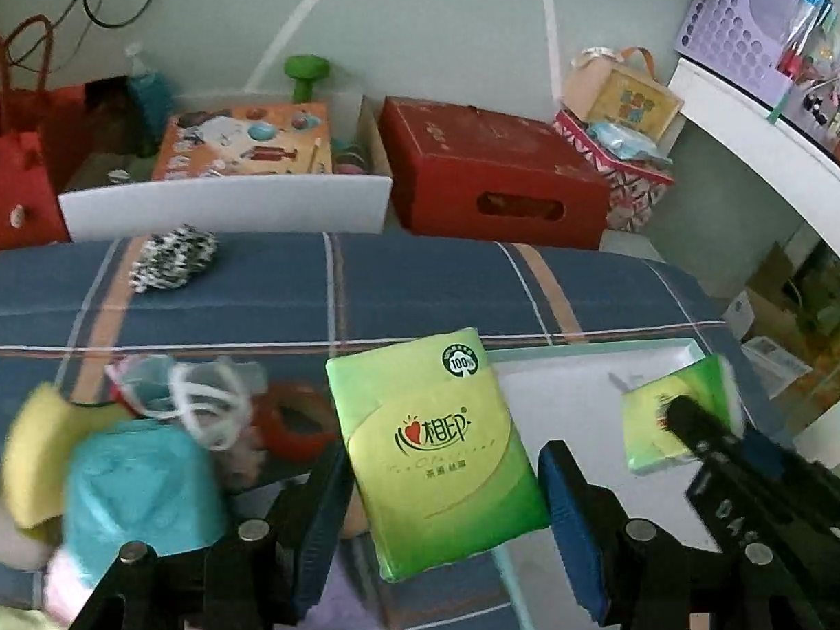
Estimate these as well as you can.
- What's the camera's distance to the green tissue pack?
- about 10.5 centimeters
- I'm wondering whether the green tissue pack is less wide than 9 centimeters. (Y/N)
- Y
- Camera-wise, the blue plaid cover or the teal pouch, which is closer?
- the teal pouch
